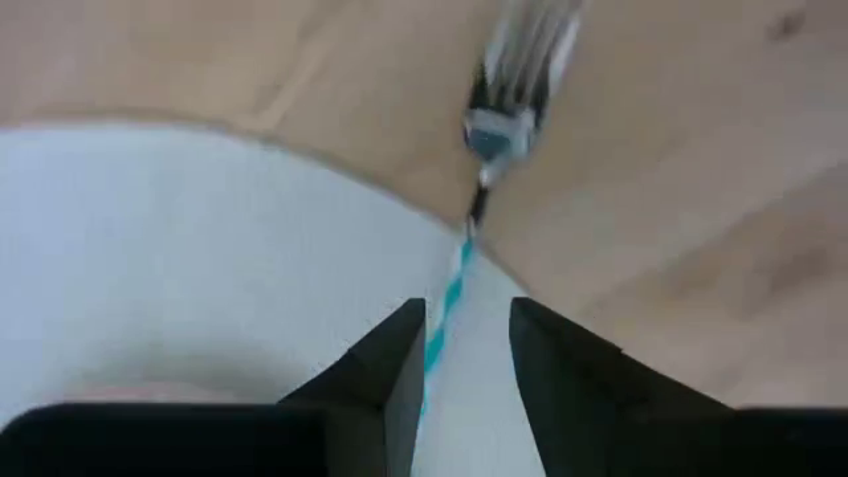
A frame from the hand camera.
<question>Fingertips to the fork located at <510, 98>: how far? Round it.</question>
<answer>7 cm</answer>
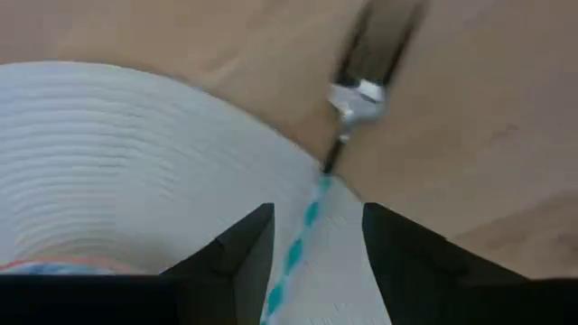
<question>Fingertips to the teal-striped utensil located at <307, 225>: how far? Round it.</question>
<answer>4 cm</answer>
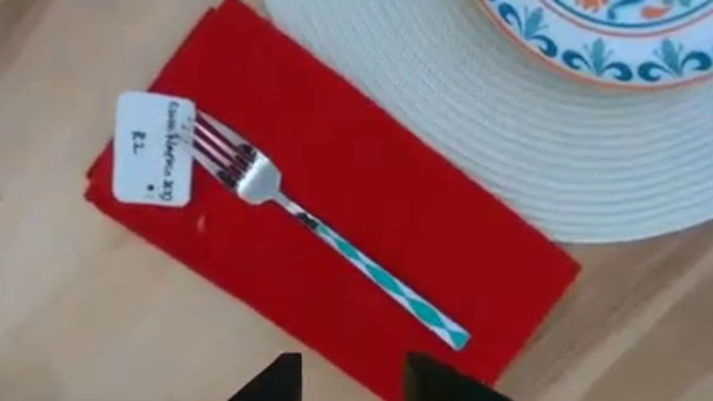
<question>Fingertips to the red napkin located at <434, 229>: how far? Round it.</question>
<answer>17 cm</answer>
